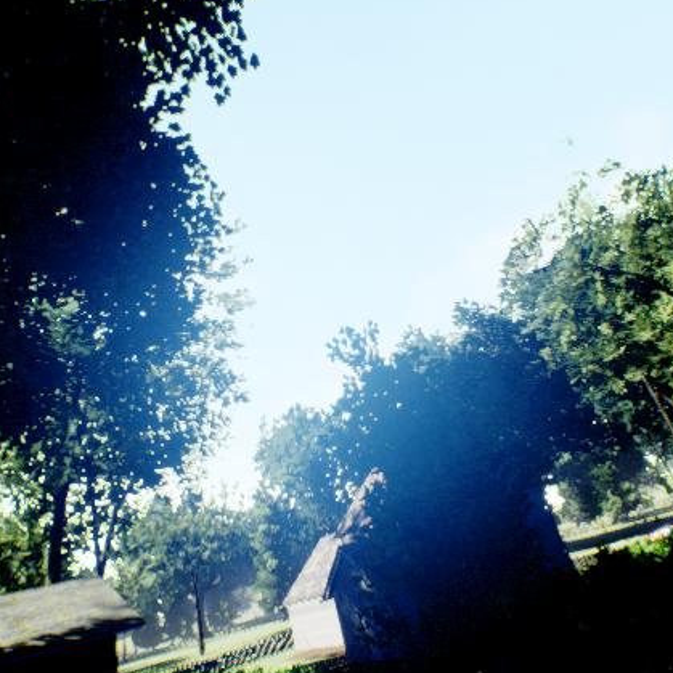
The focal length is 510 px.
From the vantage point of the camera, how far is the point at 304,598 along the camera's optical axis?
4123 centimetres

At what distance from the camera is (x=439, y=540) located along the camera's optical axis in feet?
31.1

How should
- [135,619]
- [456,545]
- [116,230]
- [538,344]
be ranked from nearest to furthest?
1. [456,545]
2. [116,230]
3. [135,619]
4. [538,344]

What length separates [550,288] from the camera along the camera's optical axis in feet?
217

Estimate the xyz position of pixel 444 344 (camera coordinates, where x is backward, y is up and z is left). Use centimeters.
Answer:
(-7468, -113, -1547)

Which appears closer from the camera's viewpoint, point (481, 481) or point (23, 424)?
point (481, 481)

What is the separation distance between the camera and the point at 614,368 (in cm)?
6141

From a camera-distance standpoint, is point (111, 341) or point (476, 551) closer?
point (476, 551)

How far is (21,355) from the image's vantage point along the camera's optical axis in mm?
16271

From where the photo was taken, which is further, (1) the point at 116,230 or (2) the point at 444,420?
(1) the point at 116,230

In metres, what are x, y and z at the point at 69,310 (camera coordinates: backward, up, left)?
(-19.88, 1.01, 10.49)

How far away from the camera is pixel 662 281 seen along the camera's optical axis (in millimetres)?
32468

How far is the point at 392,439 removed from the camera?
10.5 metres

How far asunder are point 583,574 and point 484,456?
2.58 meters

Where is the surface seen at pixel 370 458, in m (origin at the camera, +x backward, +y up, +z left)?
(-11.57, -2.72, -0.74)

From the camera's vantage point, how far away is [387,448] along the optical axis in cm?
1119

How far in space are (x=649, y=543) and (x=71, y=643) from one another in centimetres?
2041

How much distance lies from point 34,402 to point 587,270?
31.3m

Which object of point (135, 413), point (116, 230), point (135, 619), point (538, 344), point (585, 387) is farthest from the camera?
point (538, 344)

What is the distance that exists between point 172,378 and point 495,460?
81.0ft

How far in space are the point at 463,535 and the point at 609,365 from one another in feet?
199

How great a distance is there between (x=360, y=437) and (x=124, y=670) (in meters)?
88.9

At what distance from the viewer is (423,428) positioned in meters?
11.0
